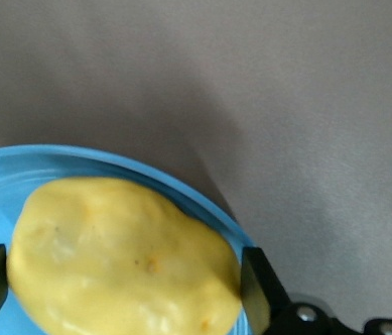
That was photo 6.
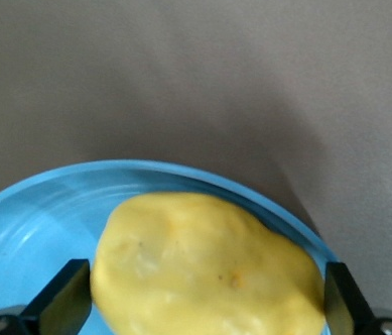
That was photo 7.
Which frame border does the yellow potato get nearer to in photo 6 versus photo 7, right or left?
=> Left.
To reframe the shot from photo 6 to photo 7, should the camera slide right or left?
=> Left.
